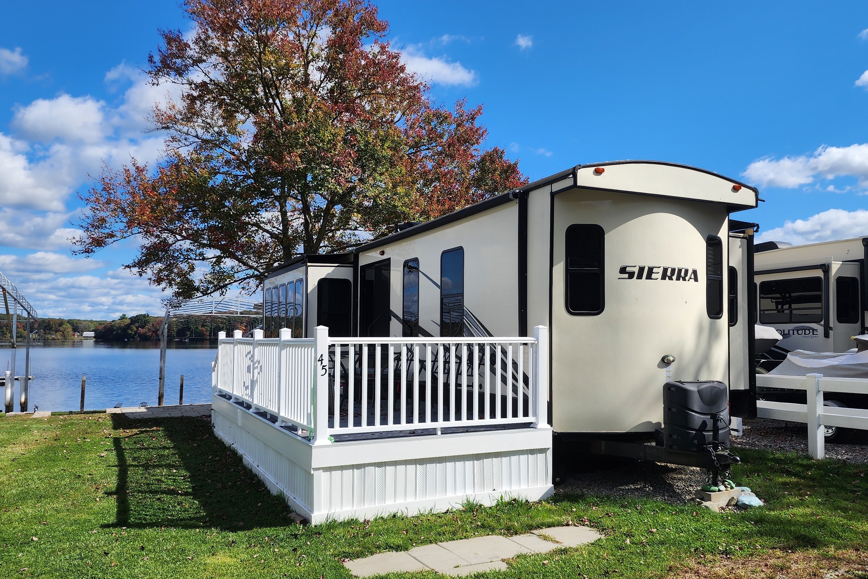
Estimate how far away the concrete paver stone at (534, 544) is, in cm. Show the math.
Endpoints: (509, 538), (559, 545)
Actual size ≈ 39.4 cm
Size in the image = sqrt((559 - 509)^2 + (545 - 538)^2) = 50 px
Focal length ≈ 660 px
Depth = focal length * actual size / size in the image = 660 * 39.4 / 50 = 520.1 cm
